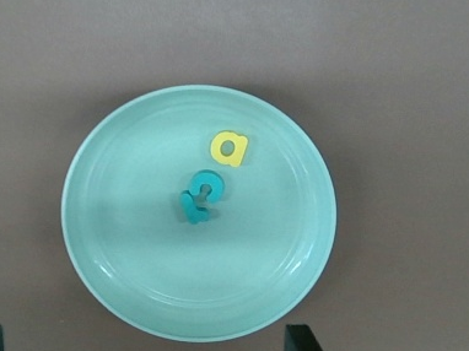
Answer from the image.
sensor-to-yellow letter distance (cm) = 35
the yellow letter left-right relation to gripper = right
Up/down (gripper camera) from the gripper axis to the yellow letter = up
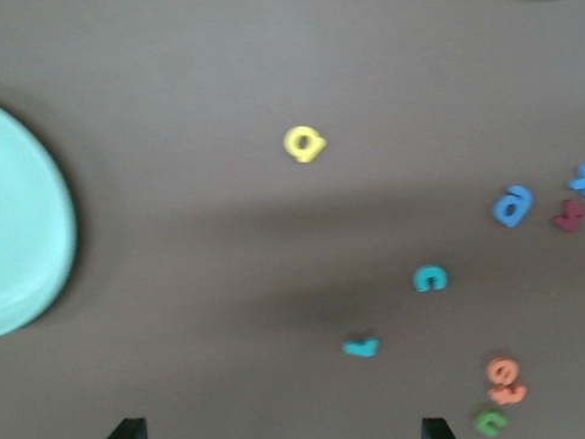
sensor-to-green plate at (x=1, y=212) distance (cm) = 36
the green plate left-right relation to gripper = left
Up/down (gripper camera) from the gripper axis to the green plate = up
